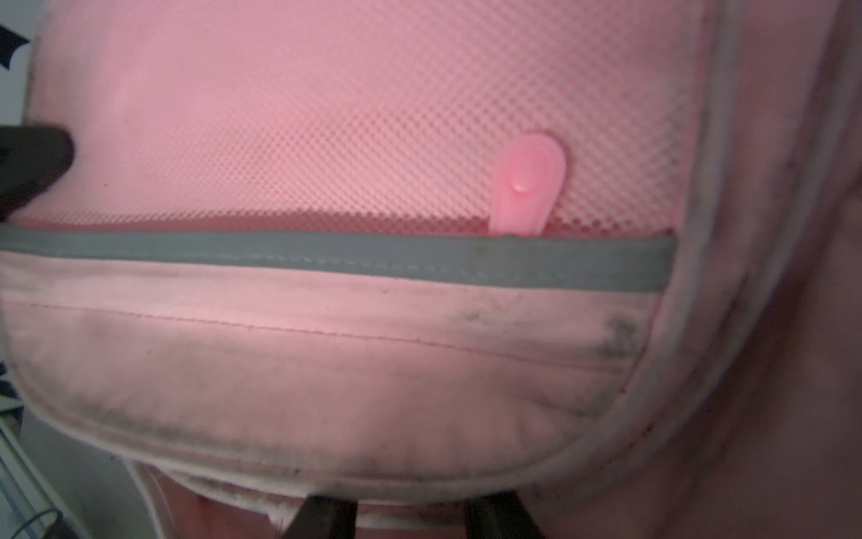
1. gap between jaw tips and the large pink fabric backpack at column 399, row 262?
The distance from the fingertips to the large pink fabric backpack is 0.058 m.
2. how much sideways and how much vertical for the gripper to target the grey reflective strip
The lateral and vertical move bringing the gripper in line with the grey reflective strip is 0.023 m to the right and 0.062 m up.
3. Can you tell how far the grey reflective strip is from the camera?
The z-distance from the camera to the grey reflective strip is 0.061 m.
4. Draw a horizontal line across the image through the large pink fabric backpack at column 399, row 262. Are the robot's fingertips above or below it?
The robot's fingertips appear below the large pink fabric backpack at column 399, row 262 in the image.
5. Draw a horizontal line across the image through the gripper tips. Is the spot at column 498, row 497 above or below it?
The spot at column 498, row 497 appears below the gripper tips in the image.
